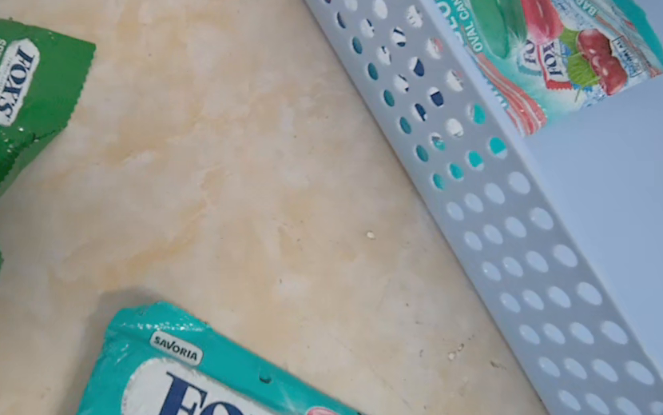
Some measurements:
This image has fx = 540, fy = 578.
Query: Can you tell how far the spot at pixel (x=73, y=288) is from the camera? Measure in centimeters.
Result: 21.9 centimeters
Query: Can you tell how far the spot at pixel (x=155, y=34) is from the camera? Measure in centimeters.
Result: 25.6 centimeters
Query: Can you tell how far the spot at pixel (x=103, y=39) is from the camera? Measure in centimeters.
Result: 24.5 centimeters
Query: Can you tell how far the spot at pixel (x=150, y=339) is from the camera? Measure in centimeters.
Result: 21.7 centimeters
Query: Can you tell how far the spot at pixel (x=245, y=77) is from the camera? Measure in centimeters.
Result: 26.8 centimeters
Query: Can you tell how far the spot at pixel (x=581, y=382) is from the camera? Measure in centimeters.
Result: 25.2 centimeters
